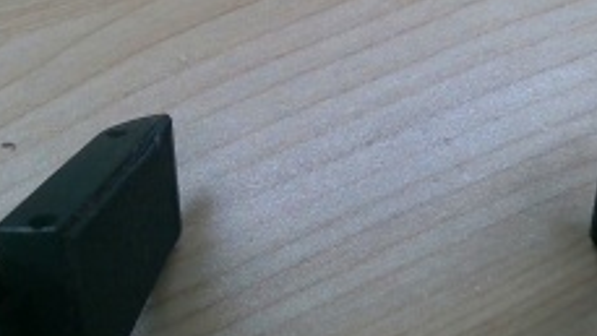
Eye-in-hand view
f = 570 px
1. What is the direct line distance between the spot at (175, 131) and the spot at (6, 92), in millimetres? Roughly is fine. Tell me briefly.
Roughly 39 millimeters in a straight line.
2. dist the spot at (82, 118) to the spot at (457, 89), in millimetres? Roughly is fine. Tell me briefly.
80 millimeters or so.
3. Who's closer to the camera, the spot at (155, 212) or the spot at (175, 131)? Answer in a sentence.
That would be the spot at (155, 212).
